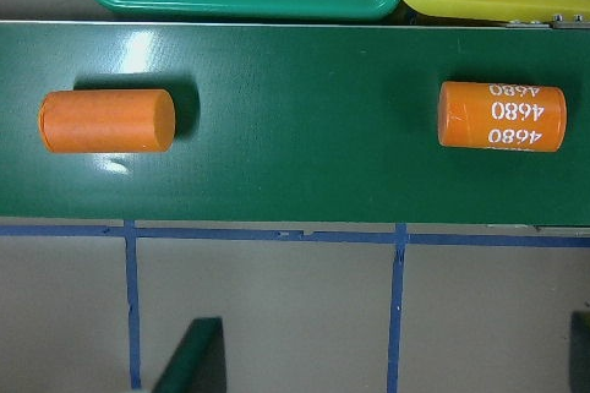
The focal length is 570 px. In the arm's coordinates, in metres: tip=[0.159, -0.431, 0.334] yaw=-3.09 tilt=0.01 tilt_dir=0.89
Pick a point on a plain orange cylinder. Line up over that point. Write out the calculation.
Plain orange cylinder: pixel (81, 121)
Going straight down, the gripper lands at: (371, 155)
Error right in the image ≈ -0.199 m
Error up in the image ≈ 0.035 m
Image right, in the arm's axes = (cos(yaw), sin(yaw)) = (cos(-3.09), sin(-3.09)) = (-0.999, -0.052)
Image up, in the arm's axes = (-sin(yaw), cos(yaw)) = (0.052, -0.999)
Move = error right · image right + error up · image up = -0.199 · (-0.999, -0.052) + 0.035 · (0.052, -0.999) = (0.201, -0.025) m
New position = tip + move = (0.159, -0.431) + (0.201, -0.025) = (0.360, -0.456) m
Distance to move = √(0.201² + (-0.025)²) = 0.203 m
Lined up before moving (within 0.02 m)? 0.203 ≥ 0.02, so no
